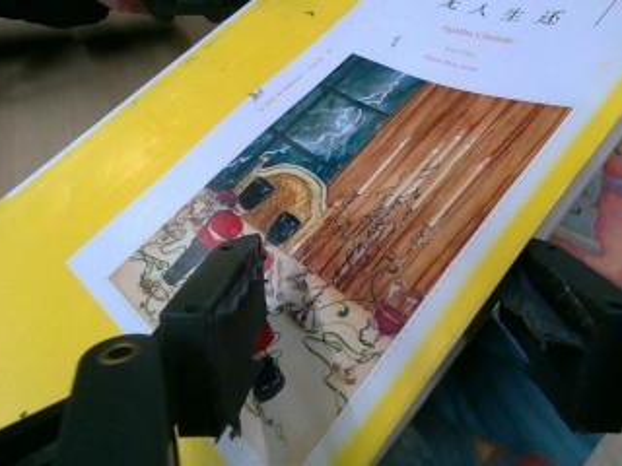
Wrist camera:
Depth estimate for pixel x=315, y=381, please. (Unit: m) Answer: 0.107 m
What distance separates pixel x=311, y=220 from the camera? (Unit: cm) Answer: 13.3 cm
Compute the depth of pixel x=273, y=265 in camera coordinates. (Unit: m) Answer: 0.125 m
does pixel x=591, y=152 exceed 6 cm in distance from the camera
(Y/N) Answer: Y
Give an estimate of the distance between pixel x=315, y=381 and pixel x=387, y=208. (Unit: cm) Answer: 5.3 cm
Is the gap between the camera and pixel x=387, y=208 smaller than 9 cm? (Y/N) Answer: N
